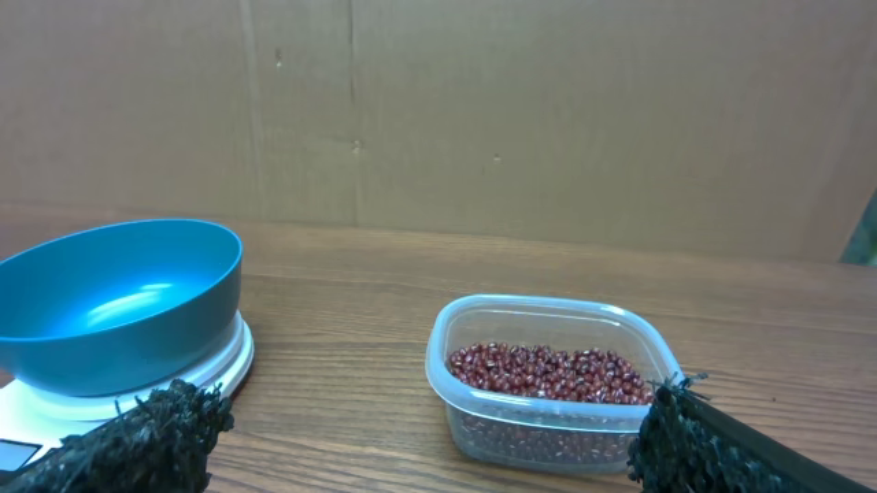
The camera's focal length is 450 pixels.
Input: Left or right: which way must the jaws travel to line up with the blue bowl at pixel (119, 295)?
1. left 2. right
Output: 1.
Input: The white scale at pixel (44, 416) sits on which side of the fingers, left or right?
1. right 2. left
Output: 2.
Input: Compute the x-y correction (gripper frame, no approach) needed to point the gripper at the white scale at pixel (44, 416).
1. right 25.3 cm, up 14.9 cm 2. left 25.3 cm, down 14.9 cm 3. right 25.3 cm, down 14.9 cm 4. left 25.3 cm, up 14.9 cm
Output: 2.
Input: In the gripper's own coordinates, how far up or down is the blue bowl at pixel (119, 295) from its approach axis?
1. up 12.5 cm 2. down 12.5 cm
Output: 2.
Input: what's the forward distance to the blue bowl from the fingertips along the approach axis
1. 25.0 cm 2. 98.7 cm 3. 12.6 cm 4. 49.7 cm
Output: 1.
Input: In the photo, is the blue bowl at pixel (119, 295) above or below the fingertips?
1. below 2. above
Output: 2.
